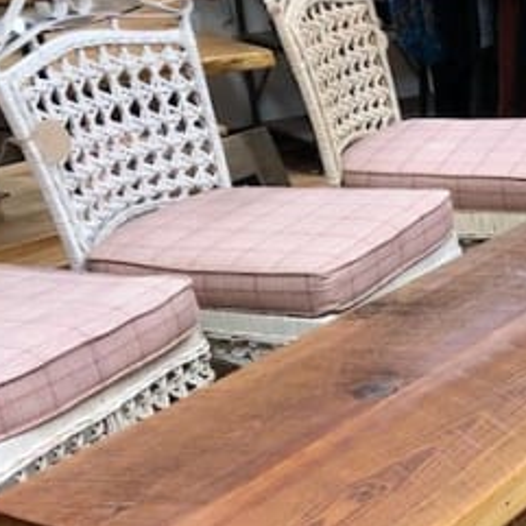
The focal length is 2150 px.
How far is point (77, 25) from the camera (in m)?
3.217
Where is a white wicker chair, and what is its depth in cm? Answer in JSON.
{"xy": [422, 145], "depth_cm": 359.9}
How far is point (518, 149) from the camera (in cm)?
352.2
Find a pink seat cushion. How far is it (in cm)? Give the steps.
Location: (280, 243)
Endpoints: (88, 260), (450, 230)
Size in pixels = sqrt((450 - 88)^2 + (260 - 230)^2) = 363 px
Physical size: about 51.6 cm
Depth = focal length * physical size / size in pixels = 2150 * 51.6 / 363 = 305.6 cm
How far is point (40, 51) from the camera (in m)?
3.093
